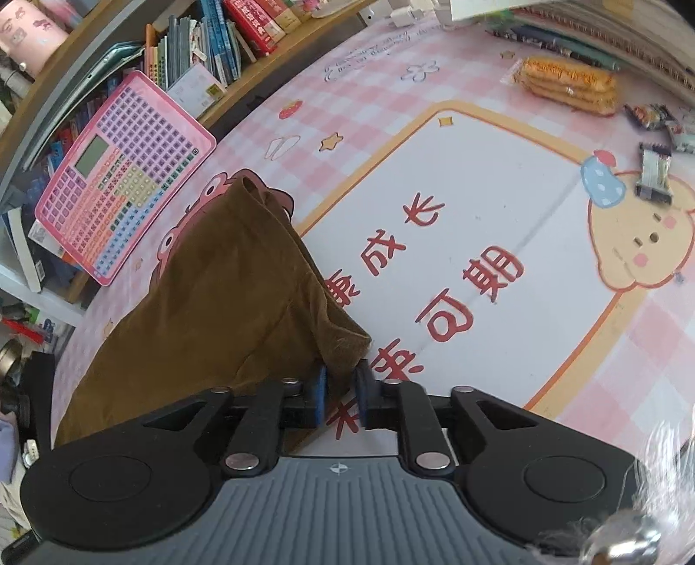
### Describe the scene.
A black gripper holds or touches a piece of brown cloth on a desk covered with a patterned mat. A pink device with many keys and a small screen leans near shelves of books, and wrapped snacks lie on the far side. The mat has red Chinese characters and cartoon drawings on it.

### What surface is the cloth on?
It is on a desk covered with a pink and white checked mat with cartoon designs.

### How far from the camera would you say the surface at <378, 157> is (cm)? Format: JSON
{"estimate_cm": 23.8}

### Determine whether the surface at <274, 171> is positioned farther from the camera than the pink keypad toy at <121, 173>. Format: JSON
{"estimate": false}

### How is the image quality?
Fairly clear, slightly soft

